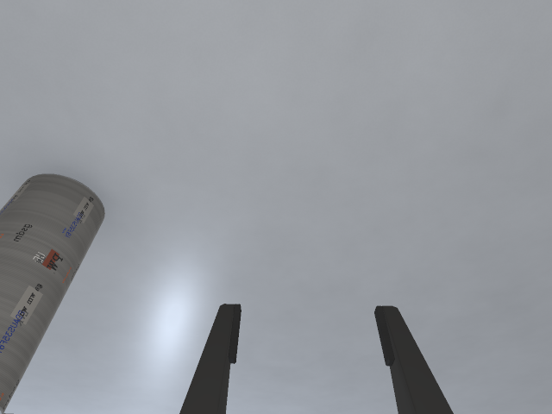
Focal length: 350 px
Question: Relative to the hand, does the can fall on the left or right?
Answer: Looks like left.

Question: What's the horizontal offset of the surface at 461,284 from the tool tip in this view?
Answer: Just about 151 millimetres right.

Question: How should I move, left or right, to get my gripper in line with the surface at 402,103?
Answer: I'd say right.

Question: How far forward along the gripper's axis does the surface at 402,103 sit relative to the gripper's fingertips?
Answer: Close to 114 millimetres.

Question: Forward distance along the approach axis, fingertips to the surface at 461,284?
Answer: Around 119 millimetres to go.

